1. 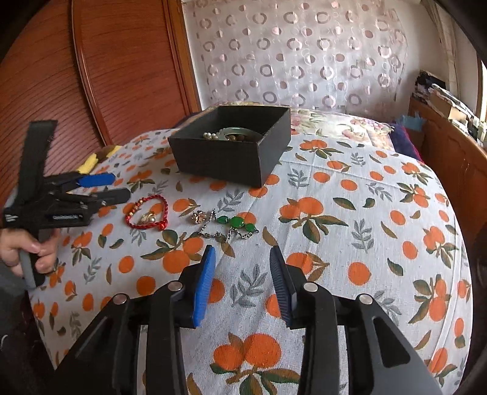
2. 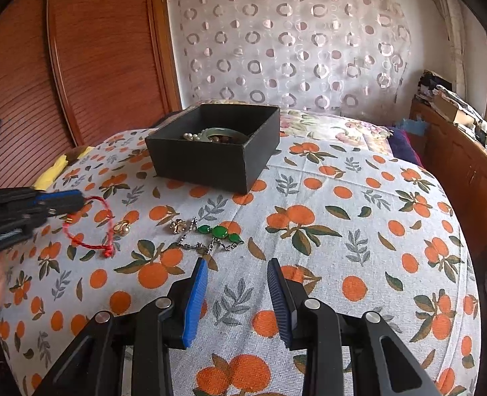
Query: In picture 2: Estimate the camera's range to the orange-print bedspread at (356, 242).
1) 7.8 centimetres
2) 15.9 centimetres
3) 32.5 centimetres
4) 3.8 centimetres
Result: 2
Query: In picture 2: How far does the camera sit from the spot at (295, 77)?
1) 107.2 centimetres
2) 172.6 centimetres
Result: 2
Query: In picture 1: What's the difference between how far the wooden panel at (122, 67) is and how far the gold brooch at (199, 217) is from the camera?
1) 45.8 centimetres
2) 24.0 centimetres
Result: 1
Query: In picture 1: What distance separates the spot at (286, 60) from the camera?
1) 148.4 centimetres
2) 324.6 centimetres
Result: 1
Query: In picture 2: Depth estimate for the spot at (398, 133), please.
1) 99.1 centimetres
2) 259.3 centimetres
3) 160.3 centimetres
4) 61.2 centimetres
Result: 1
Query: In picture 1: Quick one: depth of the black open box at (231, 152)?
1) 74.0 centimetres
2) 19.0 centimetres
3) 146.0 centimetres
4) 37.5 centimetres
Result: 2
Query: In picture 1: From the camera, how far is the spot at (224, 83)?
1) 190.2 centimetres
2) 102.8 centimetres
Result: 1
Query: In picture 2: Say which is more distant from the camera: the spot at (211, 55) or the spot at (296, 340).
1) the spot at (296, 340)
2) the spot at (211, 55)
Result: 2
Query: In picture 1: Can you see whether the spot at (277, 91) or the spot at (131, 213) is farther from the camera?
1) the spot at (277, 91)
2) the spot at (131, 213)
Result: 1
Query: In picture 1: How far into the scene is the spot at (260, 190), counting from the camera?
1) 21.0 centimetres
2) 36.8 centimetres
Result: 1
